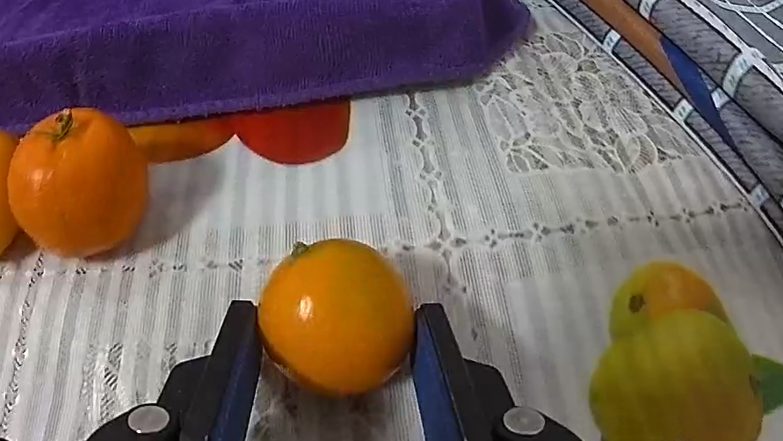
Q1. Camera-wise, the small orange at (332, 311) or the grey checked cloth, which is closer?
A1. The small orange.

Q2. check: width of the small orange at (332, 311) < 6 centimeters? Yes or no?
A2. Yes.

